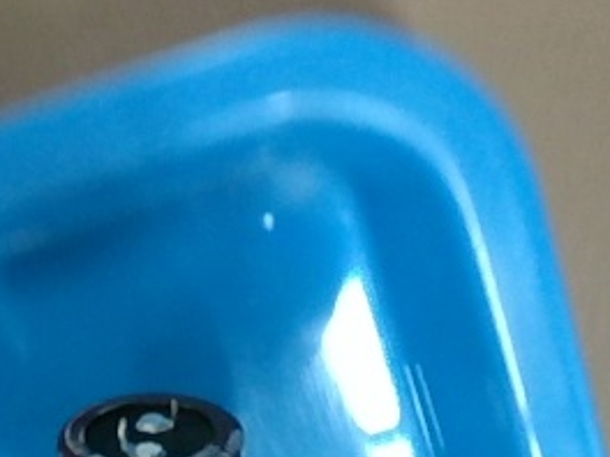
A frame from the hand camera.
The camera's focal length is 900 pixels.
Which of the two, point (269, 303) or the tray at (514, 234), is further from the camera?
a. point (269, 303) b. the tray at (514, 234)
a.

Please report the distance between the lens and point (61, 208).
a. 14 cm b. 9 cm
a.

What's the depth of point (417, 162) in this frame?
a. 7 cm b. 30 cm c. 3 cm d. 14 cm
d.

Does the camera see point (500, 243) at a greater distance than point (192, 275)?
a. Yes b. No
b.

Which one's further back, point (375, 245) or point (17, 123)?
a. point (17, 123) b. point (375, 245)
b.

